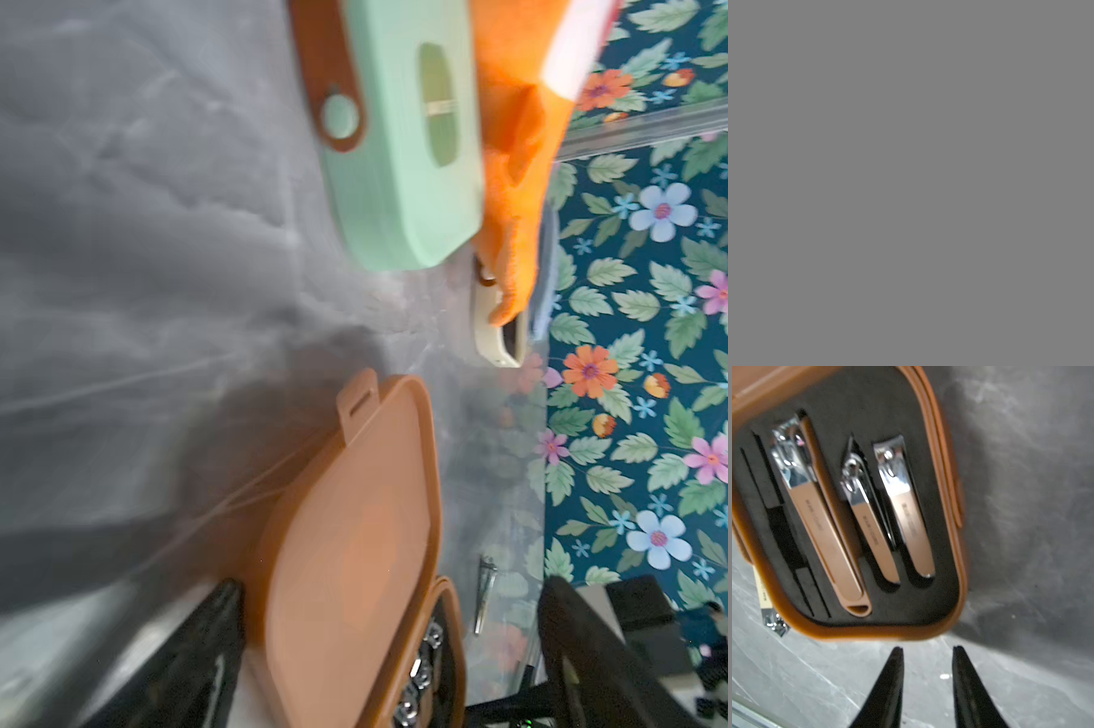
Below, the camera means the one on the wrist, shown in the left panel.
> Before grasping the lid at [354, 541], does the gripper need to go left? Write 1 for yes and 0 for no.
1
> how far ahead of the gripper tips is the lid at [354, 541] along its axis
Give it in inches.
Approximately 1.1 in
